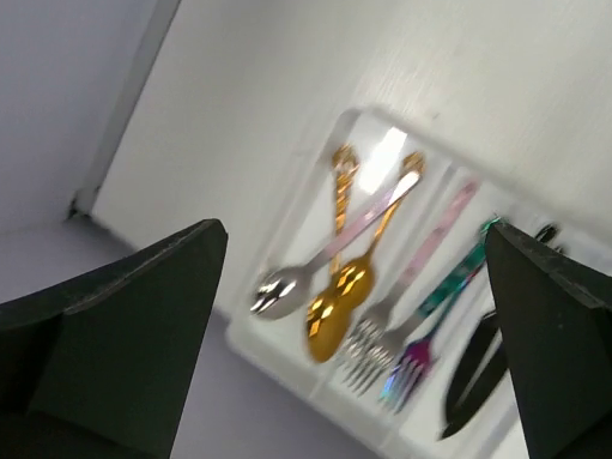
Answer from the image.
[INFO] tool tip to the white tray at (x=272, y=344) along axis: 9.3 cm.
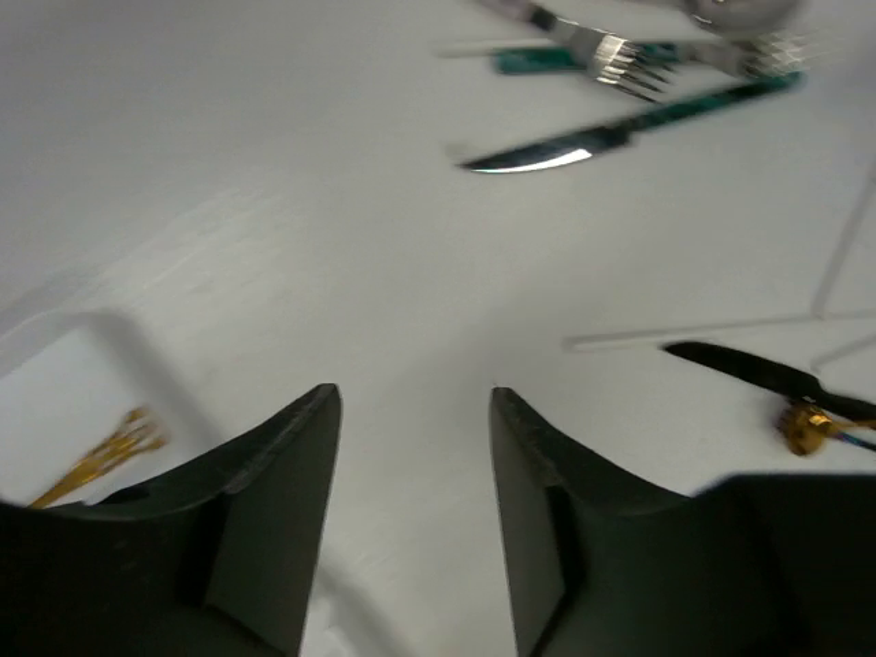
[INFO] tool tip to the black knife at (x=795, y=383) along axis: 12.3 cm.
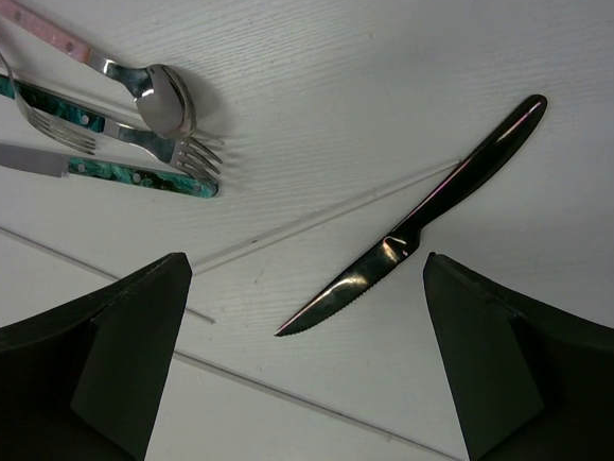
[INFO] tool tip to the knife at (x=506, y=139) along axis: 9.0 cm.
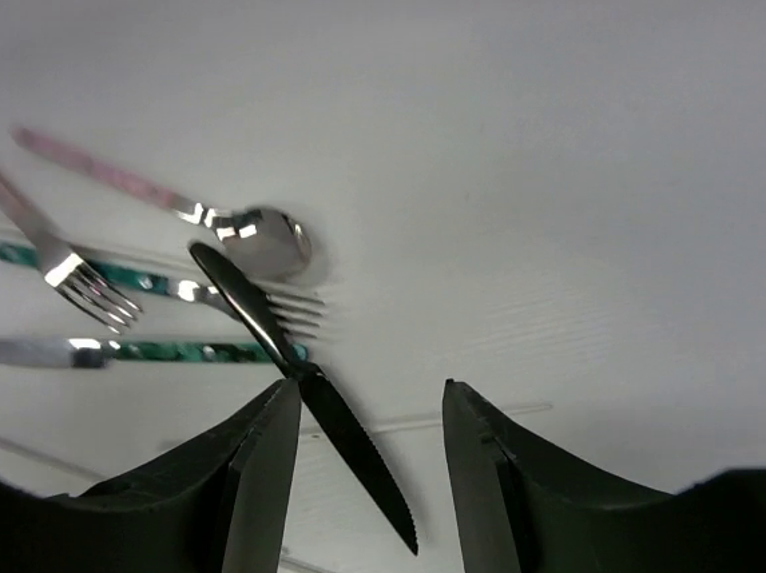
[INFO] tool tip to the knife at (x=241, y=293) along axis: 12.8 cm.
